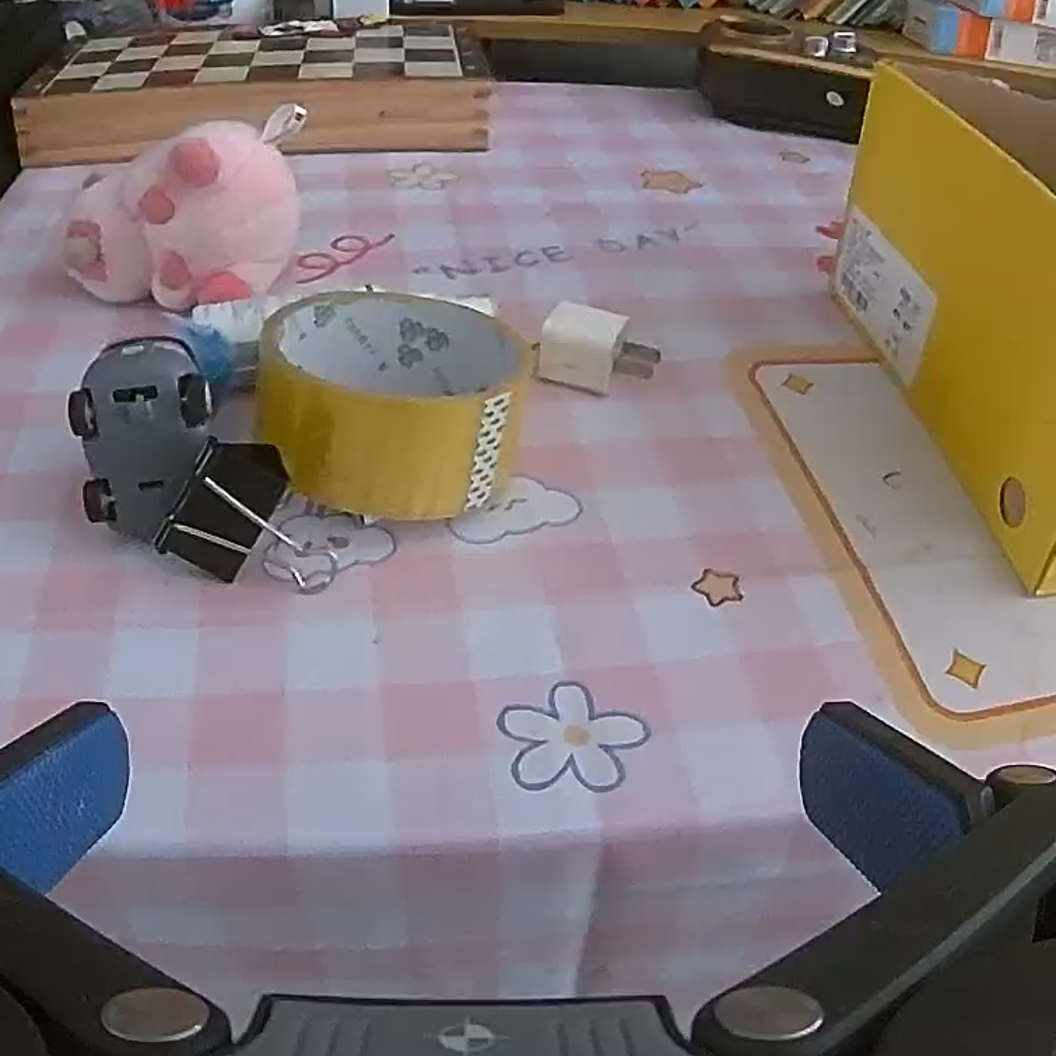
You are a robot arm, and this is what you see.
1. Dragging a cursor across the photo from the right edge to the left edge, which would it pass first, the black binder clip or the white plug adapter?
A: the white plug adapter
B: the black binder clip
A
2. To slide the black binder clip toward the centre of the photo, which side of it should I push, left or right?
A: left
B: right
A
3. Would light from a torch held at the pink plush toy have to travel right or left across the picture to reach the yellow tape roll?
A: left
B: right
B
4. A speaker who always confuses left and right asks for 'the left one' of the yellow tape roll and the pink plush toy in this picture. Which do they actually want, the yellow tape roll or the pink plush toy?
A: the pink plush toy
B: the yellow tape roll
B
